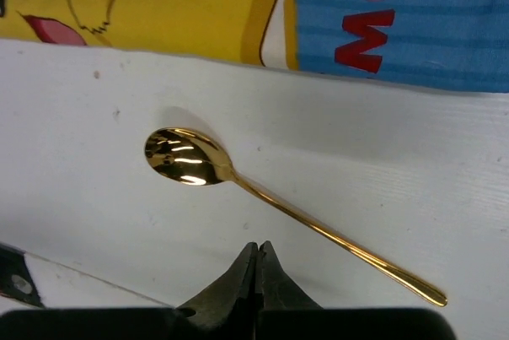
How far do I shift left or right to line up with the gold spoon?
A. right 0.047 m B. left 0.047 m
B

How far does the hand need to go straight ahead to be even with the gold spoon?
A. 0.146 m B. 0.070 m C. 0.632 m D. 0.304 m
B

